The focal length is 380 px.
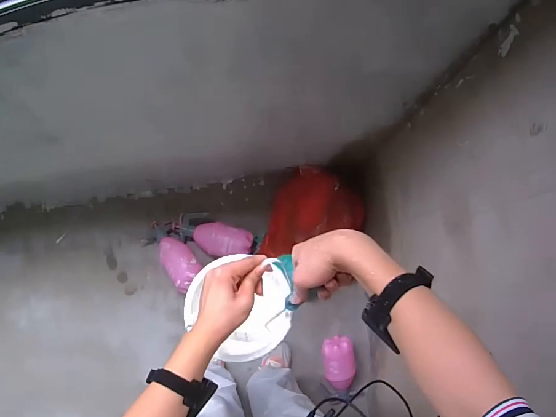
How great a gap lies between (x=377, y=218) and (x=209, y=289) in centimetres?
100.6

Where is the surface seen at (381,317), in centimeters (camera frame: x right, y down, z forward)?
(11.0, 10.9, 37.1)

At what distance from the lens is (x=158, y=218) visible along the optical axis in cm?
150.0

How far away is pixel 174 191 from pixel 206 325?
118.8 centimetres

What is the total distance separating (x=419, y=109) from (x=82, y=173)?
116.4 centimetres

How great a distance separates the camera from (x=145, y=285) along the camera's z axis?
1444 mm

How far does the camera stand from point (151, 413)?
0.366 meters

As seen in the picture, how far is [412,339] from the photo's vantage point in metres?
0.328

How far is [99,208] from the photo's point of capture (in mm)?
1513

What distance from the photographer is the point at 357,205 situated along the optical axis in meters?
1.429

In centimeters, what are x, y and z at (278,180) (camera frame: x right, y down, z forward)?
(0.4, -12.2, 162.9)

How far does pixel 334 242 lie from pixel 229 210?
3.842ft

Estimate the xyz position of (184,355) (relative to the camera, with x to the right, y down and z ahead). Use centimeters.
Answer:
(-11.2, 18.3, 43.3)

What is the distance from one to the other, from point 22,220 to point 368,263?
5.457 feet

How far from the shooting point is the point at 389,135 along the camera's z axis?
117.6 centimetres

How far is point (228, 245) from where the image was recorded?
4.604 feet

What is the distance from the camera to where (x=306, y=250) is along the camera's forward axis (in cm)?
45.7

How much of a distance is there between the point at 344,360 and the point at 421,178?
0.762 meters
